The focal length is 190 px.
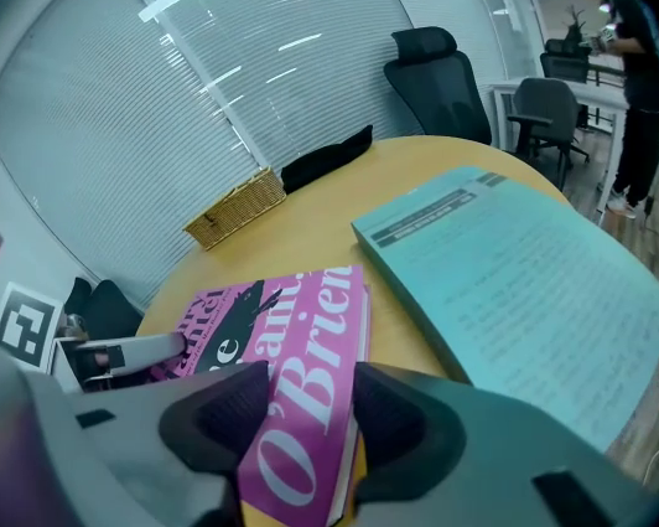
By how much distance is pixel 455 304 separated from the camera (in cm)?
10.1

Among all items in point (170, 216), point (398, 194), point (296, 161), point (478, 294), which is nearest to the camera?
point (478, 294)

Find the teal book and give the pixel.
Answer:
(524, 278)

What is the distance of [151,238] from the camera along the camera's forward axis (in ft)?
2.08

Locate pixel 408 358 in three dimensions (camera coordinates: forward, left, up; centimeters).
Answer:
(12.0, -5.7, -6.7)

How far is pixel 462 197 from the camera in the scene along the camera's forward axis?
15.5 centimetres

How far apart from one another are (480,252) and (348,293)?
0.10 m

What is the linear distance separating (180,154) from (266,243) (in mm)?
638

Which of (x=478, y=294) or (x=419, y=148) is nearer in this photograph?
(x=478, y=294)

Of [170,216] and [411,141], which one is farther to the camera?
[170,216]

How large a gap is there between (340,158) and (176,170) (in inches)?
25.39

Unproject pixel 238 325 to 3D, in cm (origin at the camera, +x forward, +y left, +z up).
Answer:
(14.4, 7.7, -5.3)

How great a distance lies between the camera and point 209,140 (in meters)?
0.57

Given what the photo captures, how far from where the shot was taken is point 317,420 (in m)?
0.08

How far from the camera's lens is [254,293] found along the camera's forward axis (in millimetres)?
164

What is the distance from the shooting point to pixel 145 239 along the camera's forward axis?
0.62 metres

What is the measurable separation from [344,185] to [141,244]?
926 millimetres

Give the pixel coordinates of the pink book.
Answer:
(290, 378)

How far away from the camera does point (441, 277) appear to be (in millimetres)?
117
